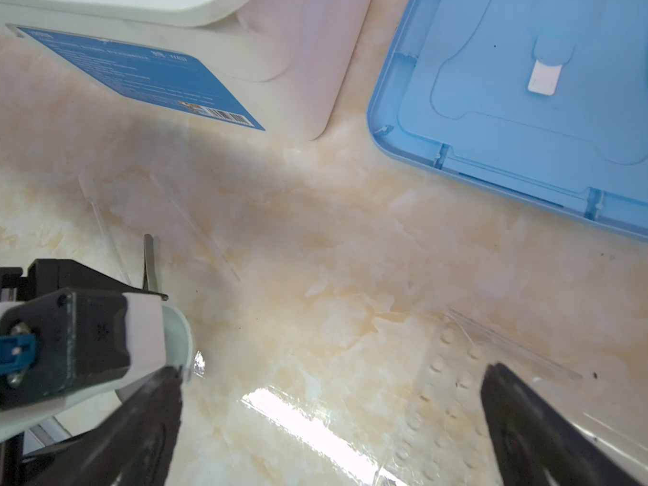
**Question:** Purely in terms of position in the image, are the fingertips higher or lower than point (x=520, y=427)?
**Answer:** higher

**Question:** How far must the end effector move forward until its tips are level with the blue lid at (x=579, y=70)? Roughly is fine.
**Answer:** 20 cm

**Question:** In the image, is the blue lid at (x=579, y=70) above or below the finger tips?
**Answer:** above

